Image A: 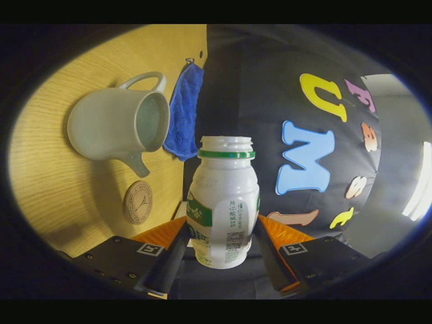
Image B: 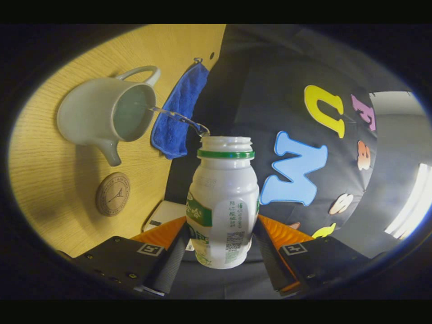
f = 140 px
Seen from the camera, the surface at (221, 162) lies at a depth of 4 in.
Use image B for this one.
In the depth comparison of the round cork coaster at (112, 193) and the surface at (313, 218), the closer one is the round cork coaster at (112, 193).
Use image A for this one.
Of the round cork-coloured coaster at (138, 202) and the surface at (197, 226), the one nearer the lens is the surface at (197, 226).
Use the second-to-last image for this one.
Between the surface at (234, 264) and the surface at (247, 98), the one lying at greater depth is the surface at (247, 98).
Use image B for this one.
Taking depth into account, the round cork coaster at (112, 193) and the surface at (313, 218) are 38 in apart.
